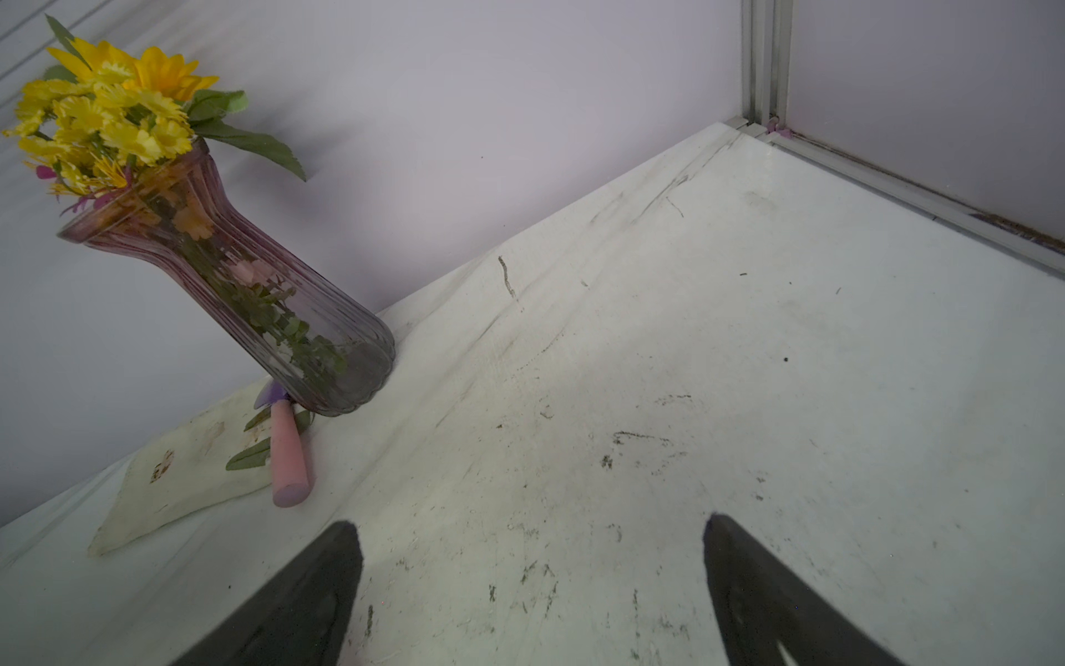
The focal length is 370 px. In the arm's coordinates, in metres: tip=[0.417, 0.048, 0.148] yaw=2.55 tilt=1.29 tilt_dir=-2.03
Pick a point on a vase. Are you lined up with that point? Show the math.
Vase: at (312, 336)
Where the gripper would land, going straight down: (636, 625)
Error right in the picture ≈ -0.209 m
Error up in the picture ≈ 0.184 m
Picture right, in the arm's axes = (cos(yaw), sin(yaw)) = (cos(2.55), sin(2.55)) = (-0.830, 0.558)
Picture up, in the arm's axes = (-sin(yaw), cos(yaw)) = (-0.558, -0.830)
Move = error right × picture right + error up × picture up = -0.209 × (-0.830, 0.558) + 0.184 × (-0.558, -0.830) = (0.071, -0.269) m
Target = tip + move = (0.417, 0.048) + (0.071, -0.269) = (0.488, -0.221) m
Length of the move = √(0.071² + (-0.269)²) = 0.278 m
Lined up (within 0.02 m)? 0.278 ≥ 0.02, so no
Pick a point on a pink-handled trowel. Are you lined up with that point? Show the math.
Pink-handled trowel: at (286, 447)
Where the gripper would land, going straight down: (636, 625)
Error right in the picture ≈ -0.270 m
Error up in the picture ≈ 0.132 m
Picture right, in the arm's axes = (cos(yaw), sin(yaw)) = (cos(2.55), sin(2.55)) = (-0.830, 0.558)
Picture up, in the arm's axes = (-sin(yaw), cos(yaw)) = (-0.558, -0.830)
Move = error right × picture right + error up × picture up = -0.270 × (-0.830, 0.558) + 0.132 × (-0.558, -0.830) = (0.150, -0.260) m
Target = tip + move = (0.417, 0.048) + (0.150, -0.260) = (0.567, -0.212) m
Length of the move = √(0.150² + (-0.260)²) = 0.300 m
Lined up (within 0.02 m)? 0.300 ≥ 0.02, so no
